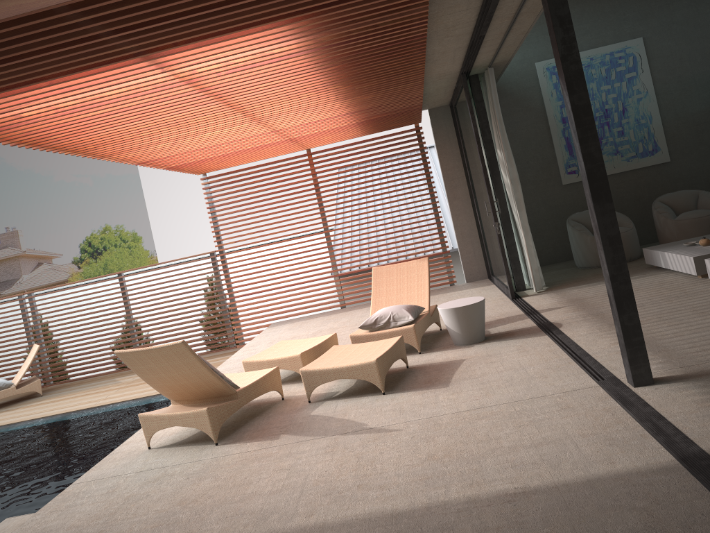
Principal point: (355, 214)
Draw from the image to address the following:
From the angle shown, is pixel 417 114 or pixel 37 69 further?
pixel 417 114

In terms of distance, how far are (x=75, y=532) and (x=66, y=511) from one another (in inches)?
16.6

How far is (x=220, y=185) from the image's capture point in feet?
35.0

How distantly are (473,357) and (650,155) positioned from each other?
6.19 metres

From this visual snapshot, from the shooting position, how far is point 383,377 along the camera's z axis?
16.1 feet

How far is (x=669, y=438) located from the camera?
118 inches

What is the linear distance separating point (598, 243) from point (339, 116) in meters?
4.69

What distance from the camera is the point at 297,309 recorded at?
10.6 meters

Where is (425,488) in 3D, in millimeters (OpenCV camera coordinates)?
(356, 1383, 3097)

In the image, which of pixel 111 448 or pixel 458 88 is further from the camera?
pixel 458 88

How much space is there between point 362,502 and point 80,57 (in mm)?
3125

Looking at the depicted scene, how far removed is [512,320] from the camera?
259 inches

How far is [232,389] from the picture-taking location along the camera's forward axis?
4807 millimetres

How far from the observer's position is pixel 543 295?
294 inches

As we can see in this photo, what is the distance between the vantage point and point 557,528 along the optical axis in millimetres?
2489

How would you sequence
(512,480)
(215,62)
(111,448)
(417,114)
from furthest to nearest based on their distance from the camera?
(417,114) → (111,448) → (215,62) → (512,480)

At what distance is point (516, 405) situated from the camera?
399 centimetres

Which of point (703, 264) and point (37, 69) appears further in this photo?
point (703, 264)

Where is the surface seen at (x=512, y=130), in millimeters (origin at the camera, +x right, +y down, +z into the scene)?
(2594, -1389, 10120)

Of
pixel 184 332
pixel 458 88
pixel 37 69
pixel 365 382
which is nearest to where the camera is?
pixel 37 69

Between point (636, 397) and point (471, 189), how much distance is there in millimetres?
6747

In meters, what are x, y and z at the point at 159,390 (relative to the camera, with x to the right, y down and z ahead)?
(-1.59, 1.43, 4.98)

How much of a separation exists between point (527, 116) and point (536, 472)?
25.9 ft
